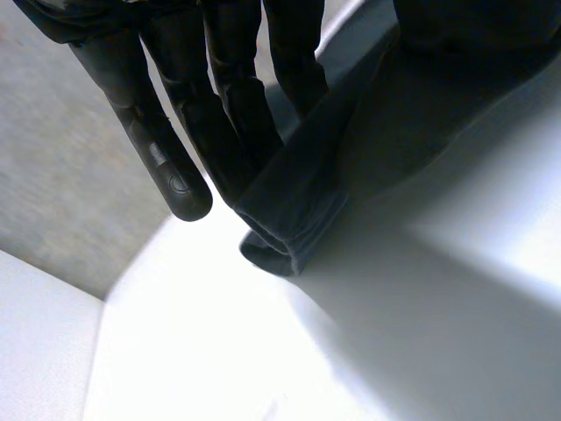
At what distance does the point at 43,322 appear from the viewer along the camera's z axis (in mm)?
541

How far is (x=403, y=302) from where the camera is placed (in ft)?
0.656

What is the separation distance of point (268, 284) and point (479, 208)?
0.180m

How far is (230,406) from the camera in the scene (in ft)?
0.814

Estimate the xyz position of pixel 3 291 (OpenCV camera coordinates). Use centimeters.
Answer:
(-44.6, 12.5, 54.6)

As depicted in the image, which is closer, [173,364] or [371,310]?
[371,310]

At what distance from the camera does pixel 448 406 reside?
0.500ft

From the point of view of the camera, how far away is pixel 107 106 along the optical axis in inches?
24.92

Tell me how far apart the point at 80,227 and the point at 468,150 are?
2.260 feet

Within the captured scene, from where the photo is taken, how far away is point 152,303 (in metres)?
0.496

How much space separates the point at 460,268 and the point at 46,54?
0.700 meters

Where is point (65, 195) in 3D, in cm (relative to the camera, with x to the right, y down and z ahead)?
(-41.0, -3.5, 64.9)

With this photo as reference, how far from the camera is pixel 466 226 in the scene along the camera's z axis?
0.200 m

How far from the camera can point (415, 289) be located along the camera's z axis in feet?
0.655

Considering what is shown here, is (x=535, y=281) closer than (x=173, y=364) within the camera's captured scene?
Yes

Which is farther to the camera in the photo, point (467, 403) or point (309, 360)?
point (309, 360)

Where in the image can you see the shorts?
(297, 219)

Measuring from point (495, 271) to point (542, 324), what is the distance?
3.3cm
